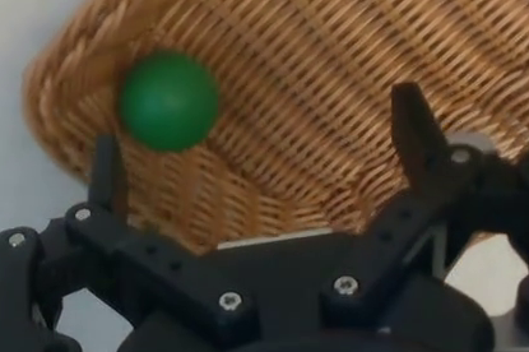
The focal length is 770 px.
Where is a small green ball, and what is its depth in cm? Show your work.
Pixel: (168, 101)
Edge pixels: (126, 74), (209, 129)
Size in pixels = √((209 - 126)² + (129 - 74)²) = 100 px
Real size ≈ 4.4 cm
Depth = focal length · real size / size in pixels = 770 · 4.4 / 100 = 33.9 cm
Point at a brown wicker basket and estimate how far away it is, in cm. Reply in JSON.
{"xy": [335, 64], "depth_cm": 35.1}
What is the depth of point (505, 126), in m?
0.35
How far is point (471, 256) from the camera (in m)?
0.43
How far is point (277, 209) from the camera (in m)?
0.40
